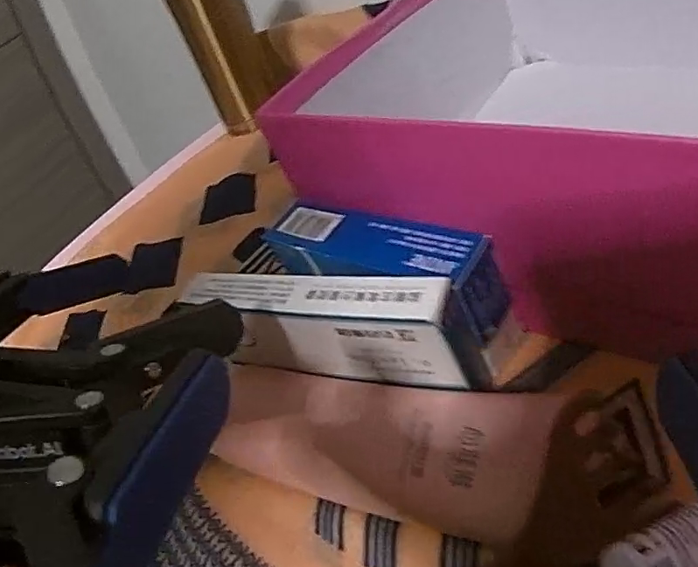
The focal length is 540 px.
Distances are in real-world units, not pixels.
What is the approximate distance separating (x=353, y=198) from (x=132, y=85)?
44.66 inches

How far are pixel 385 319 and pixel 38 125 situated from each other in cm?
139.5

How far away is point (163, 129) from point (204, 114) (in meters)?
0.255

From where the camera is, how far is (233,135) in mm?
532

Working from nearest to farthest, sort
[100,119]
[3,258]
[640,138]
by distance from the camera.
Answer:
1. [640,138]
2. [3,258]
3. [100,119]

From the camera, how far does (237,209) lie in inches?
15.94

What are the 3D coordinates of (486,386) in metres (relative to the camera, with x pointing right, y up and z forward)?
(0.052, -0.041, 0.203)

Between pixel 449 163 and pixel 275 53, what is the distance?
0.501 metres

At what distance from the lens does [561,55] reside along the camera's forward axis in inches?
14.01

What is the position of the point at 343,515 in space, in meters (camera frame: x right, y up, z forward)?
(-0.005, -0.090, 0.194)

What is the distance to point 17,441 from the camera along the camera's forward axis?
118mm

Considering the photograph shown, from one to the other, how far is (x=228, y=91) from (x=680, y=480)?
1.624 ft

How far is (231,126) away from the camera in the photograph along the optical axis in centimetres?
52.8

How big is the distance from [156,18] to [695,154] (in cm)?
97.9

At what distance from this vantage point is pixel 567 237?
162mm

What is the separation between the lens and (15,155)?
1.184 metres

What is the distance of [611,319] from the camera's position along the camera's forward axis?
180mm

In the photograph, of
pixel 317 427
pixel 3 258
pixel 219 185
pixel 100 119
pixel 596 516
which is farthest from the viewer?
pixel 100 119

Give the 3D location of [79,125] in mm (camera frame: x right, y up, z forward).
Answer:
(-751, 395, 1293)

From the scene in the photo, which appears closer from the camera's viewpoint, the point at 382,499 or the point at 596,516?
the point at 596,516

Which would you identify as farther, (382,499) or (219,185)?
(219,185)

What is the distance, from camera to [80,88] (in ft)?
4.136

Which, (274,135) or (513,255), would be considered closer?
(513,255)
